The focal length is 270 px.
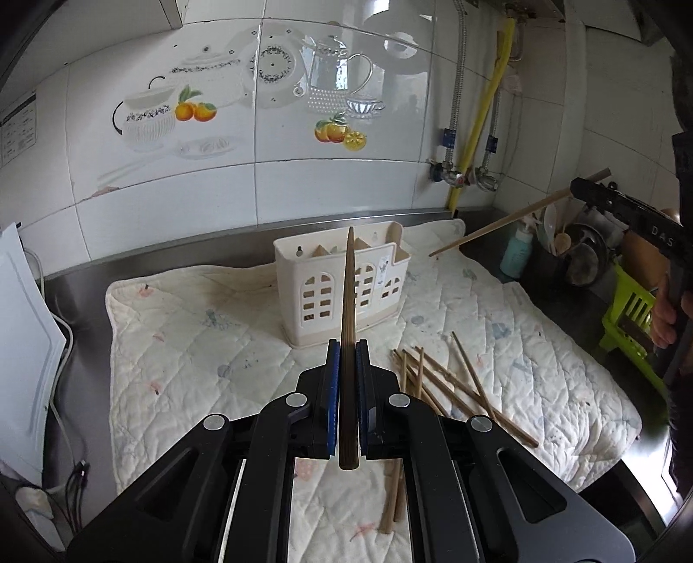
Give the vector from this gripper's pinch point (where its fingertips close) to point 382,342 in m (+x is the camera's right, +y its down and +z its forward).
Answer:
(0.048, 0.057, 0.255)

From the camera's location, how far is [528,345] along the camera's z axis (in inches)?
15.18

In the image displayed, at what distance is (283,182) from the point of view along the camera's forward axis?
417 millimetres

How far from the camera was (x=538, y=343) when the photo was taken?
0.39 meters

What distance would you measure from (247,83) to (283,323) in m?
0.37

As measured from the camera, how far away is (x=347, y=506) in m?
0.19

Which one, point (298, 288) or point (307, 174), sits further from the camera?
point (307, 174)

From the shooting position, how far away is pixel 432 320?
0.44 metres

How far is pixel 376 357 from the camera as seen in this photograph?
36.3 centimetres

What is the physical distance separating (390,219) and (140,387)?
53.0 centimetres

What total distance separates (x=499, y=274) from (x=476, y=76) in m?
0.50

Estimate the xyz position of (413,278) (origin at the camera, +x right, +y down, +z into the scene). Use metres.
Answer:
(0.132, -0.003, 0.540)

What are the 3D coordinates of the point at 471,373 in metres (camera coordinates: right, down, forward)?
(0.177, 0.134, 0.341)

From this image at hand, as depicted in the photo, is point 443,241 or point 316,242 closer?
point 316,242

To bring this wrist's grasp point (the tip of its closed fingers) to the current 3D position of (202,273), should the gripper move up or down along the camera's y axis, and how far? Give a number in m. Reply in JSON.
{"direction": "up", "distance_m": 0.046}

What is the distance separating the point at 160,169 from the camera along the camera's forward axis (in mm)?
304

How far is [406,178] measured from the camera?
522 mm

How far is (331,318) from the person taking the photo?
363 millimetres

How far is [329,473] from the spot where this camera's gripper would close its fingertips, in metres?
0.19

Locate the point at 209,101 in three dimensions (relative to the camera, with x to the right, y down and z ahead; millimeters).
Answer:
(-206, -263, 286)

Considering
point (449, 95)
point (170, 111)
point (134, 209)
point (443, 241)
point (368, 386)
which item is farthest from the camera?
point (443, 241)

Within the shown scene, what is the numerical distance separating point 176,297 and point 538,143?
35.02 inches

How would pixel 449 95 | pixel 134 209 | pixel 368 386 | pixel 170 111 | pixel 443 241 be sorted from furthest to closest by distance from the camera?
pixel 443 241 > pixel 449 95 > pixel 134 209 > pixel 170 111 > pixel 368 386

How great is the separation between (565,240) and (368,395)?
71.2 cm

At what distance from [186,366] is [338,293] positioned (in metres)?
0.24

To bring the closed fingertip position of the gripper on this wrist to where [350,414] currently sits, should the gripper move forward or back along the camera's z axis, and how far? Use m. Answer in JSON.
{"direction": "back", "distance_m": 0.041}
